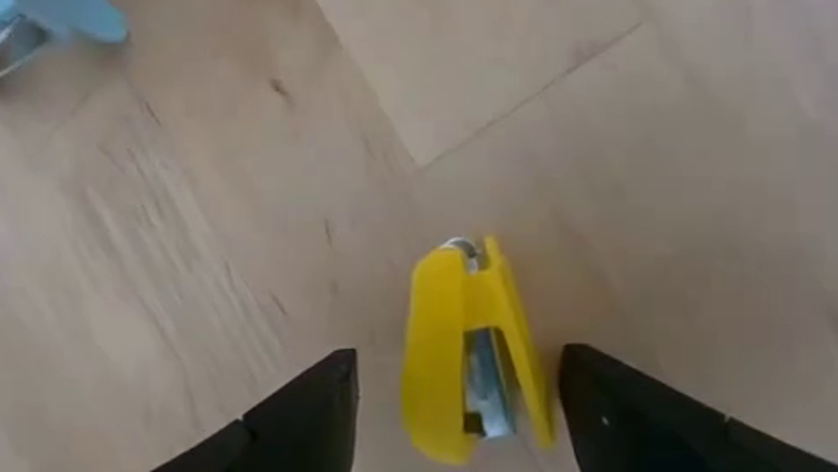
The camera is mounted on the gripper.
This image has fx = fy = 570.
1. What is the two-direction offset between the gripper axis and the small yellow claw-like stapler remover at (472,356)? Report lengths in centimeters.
Right 0.2 centimeters, up 0.5 centimeters.
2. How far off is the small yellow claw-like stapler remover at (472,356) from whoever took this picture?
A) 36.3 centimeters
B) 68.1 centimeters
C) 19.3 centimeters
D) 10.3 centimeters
D
